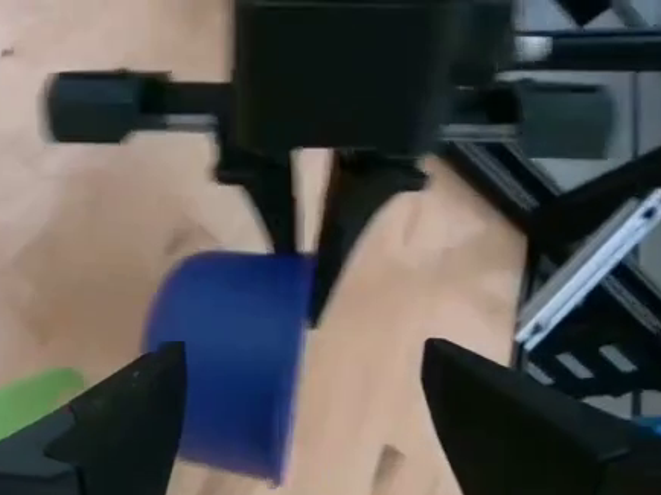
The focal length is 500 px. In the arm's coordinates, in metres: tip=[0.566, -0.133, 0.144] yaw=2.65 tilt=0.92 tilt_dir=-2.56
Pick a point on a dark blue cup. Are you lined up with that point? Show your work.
Dark blue cup: at (224, 358)
Going straight down, the gripper lands at: (238, 389)
Offset right in the picture ≈ -0.003 m
Offset up in the picture ≈ 0.008 m
Picture right, in the arm's axes = (cos(yaw), sin(yaw)) = (cos(2.65), sin(2.65)) = (-0.882, 0.472)
Picture up, in the arm's axes = (-sin(yaw), cos(yaw)) = (-0.472, -0.882)
Move = offset right · picture right + offset up · picture up = -0.003 · (-0.882, 0.472) + 0.008 · (-0.472, -0.882) = (-0.001, -0.008) m
New position = tip + move = (0.566, -0.133) + (-0.001, -0.008) = (0.565, -0.141) m
Distance to move = √((-0.001)² + (-0.008)²) = 0.008 m
Lined up (within 0.02 m)? 0.008 < 0.02, so yes
